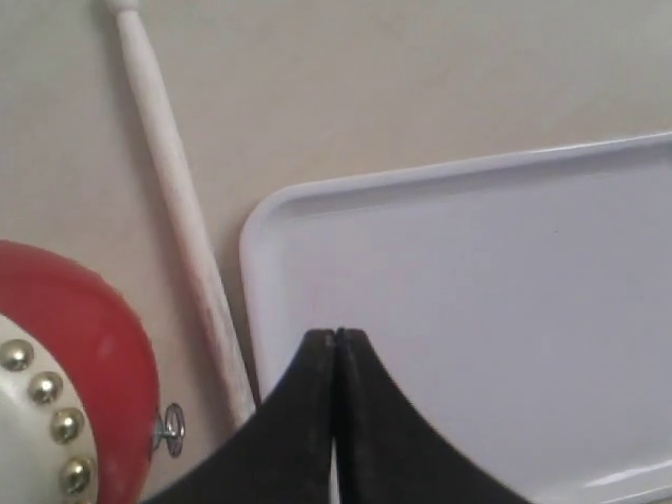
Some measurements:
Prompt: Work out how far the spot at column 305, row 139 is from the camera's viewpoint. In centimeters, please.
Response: 24.7

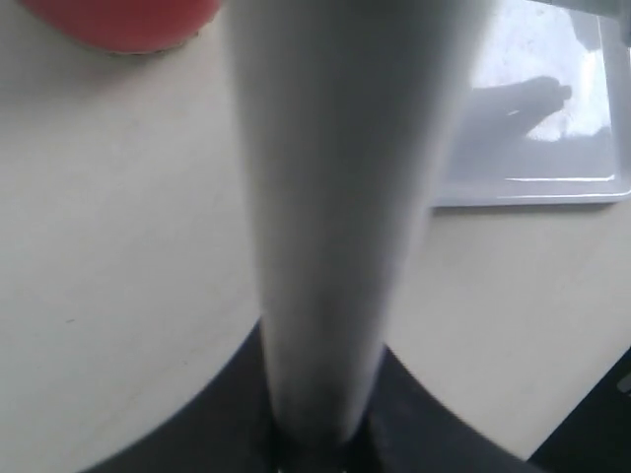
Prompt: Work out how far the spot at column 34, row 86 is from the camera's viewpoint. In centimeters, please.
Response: 27.6

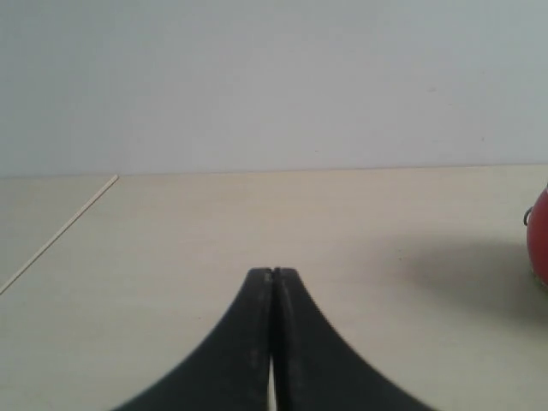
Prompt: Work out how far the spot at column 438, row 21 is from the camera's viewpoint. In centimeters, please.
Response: 56.2

